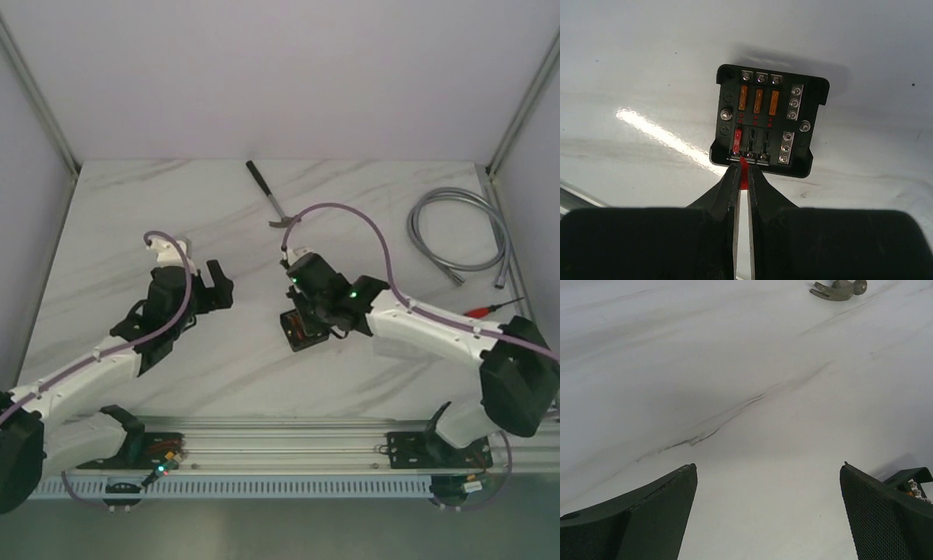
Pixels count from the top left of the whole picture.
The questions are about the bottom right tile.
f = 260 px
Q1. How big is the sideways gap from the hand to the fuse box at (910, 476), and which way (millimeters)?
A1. About 168 millimeters right, I think.

